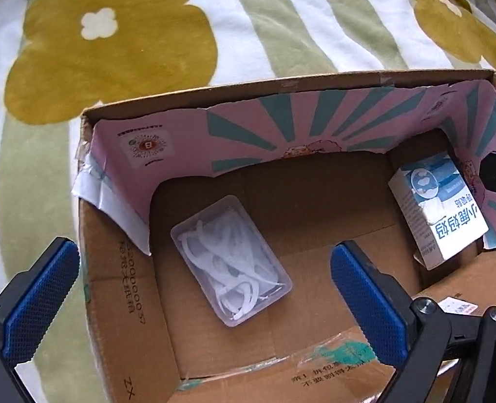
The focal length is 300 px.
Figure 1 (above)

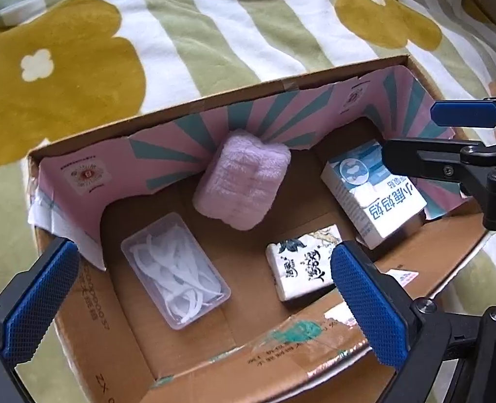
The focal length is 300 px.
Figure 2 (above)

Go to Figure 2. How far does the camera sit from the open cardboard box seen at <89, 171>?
The depth is 180 mm.

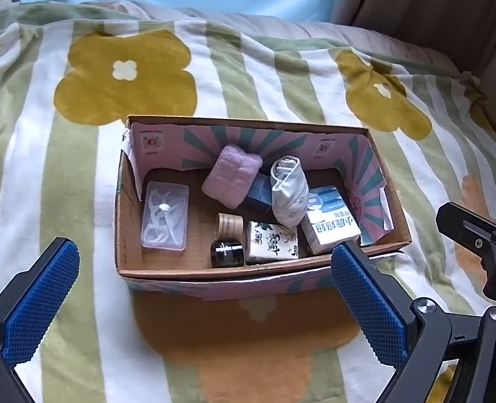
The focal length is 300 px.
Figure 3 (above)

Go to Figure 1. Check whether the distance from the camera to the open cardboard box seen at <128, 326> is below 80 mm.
No

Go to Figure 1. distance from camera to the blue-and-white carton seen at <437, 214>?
I'd say 212 mm.

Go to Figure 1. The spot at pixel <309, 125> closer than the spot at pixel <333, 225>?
Yes

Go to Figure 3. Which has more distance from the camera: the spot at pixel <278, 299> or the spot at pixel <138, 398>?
The spot at pixel <278, 299> is more distant.

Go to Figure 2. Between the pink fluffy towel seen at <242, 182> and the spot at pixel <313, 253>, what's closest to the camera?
The pink fluffy towel seen at <242, 182> is closer to the camera.

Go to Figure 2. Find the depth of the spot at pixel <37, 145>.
I'd say 251 mm.

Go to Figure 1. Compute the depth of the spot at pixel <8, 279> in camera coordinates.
Roughly 192 mm from the viewpoint.

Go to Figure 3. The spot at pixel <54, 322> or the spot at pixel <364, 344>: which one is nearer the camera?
The spot at pixel <54, 322>, by the look of it.

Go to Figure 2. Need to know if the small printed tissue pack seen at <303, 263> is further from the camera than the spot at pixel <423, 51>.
No

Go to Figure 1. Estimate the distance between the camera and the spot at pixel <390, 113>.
198 mm from the camera.

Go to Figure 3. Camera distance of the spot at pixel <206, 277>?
Close to 261 mm.

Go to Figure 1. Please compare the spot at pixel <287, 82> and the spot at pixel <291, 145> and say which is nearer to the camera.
That's the spot at pixel <287, 82>.

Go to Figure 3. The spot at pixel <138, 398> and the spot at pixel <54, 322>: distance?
The distance is about 128 mm.

